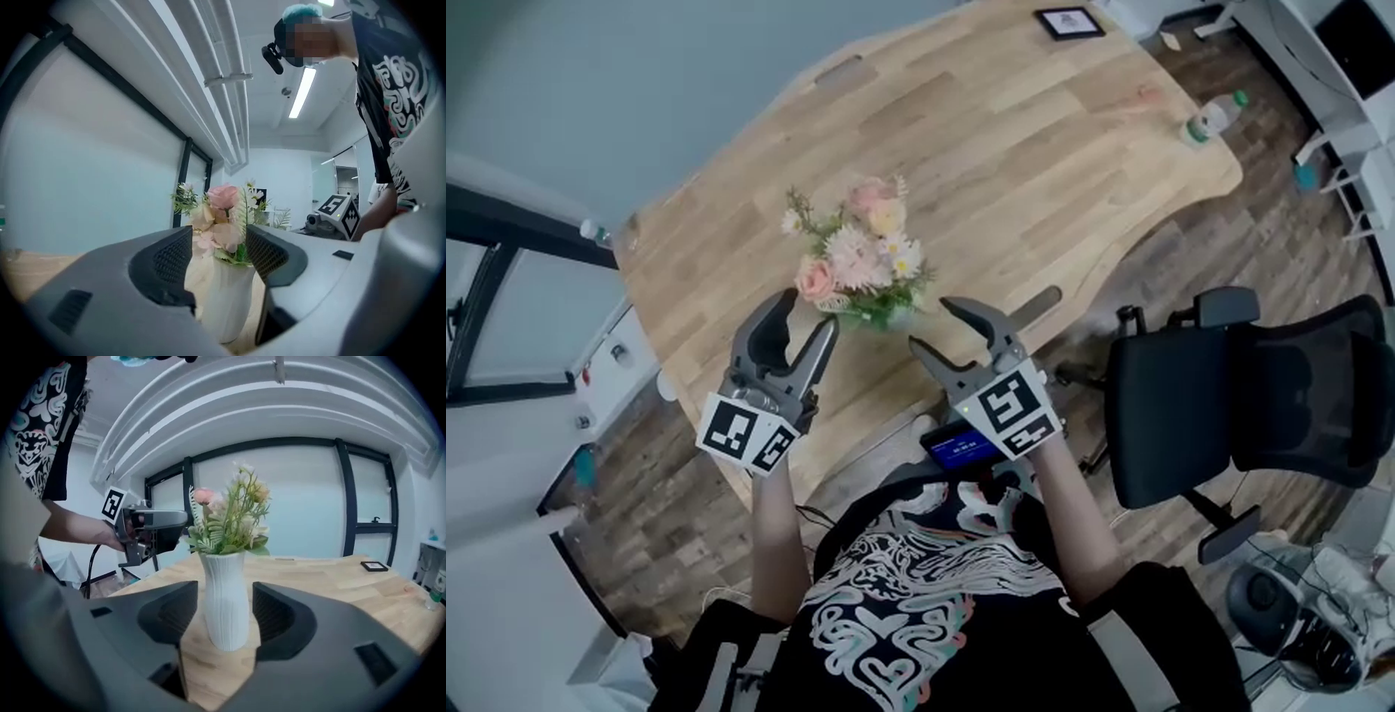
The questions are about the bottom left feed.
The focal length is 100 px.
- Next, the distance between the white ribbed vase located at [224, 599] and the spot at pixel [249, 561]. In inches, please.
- 21.1 in
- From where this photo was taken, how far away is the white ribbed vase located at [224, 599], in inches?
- 5.8 in
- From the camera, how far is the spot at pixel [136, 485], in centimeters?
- 129.0 cm
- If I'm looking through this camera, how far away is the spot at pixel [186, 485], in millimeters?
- 1147 mm
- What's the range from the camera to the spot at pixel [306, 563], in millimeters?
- 520 mm
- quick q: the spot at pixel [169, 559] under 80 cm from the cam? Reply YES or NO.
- NO
